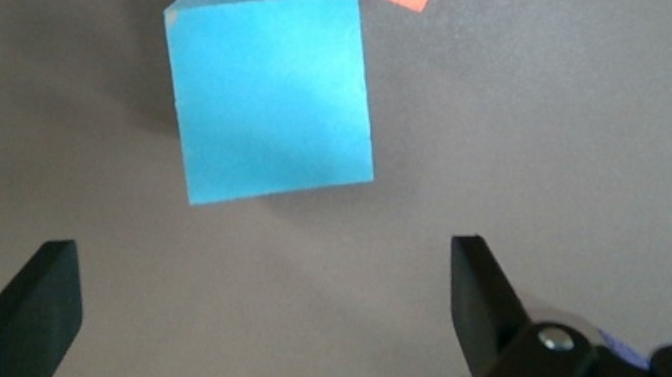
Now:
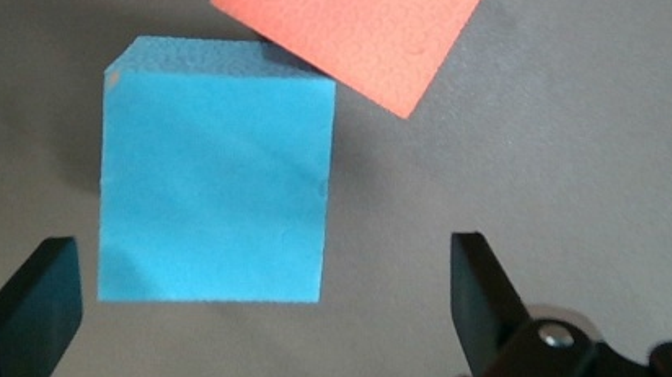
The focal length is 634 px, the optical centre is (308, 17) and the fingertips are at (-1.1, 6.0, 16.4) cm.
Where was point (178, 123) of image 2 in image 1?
[231, 45]
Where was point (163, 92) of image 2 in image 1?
[215, 21]
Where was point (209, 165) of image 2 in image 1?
[263, 77]
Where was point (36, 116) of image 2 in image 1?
[108, 76]
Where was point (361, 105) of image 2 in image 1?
[383, 11]
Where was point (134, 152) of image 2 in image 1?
[199, 76]
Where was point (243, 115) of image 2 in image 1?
[284, 30]
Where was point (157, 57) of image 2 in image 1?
out of view
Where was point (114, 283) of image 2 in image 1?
[203, 187]
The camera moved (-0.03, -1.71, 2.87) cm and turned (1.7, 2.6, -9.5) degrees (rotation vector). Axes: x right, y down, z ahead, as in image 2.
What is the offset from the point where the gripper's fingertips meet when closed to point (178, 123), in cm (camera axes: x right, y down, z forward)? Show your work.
In image 1: (231, 45)
Lens distortion: small
Corrected for the turn = (231, 45) rotated by (-1.7, -2.6, 9.5) degrees = (196, 48)
Disparity in y = 48 - 123 = -75 px
Pixels from centre = 48 - 17 = 31 px
Depth = (focal length * move down - pixels from centre * move ahead) / disparity = (634 * (-1.71) - 31 * 2.87) / (-75) = (-1084.14 - 88.97) / (-75) = -1173.11 / (-75) = 15.6 cm
Right of the camera = (x - centre x) * depth / focal length = (178 - 308) * 15.6 / 634 = -3.2 cm
Down from the camera = (y - centre y) * depth / focal length = (123 - 17) * 15.6 / 634 = 2.6 cm
Offset = (right, down, depth) - fingertips = (-3.2, 2.6, 15.6) - (-1.1, 6.0, 16.4) = (-2.1, -3.4, -0.8) cm
Between the fingers? no
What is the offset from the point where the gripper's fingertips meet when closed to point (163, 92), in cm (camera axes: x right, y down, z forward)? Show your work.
In image 1: (215, 21)
Lens distortion: small
Corrected for the turn = (215, 21) rotated by (-1.7, -2.6, 9.5) degrees = (185, 22)
Disparity in y = 22 - 92 = -70 px
Pixels from centre = 22 - 17 = 5 px
Depth = (focal length * move down - pixels from centre * move ahead) / disparity = (634 * (-1.71) - 5 * 2.87) / (-70) = (-1084.14 - 14.35) / (-70) = -1098.49 / (-70) = 15.7 cm
Right of the camera = (x - centre x) * depth / focal length = (163 - 308) * 15.7 / 634 = -3.6 cm
Down from the camera = (y - centre y) * depth / focal length = (92 - 17) * 15.7 / 634 = 1.9 cm
Offset = (right, down, depth) - fingertips = (-3.6, 1.9, 15.7) - (-1.1, 6.0, 16.4) = (-2.5, -4.1, -0.7) cm
Between the fingers? no
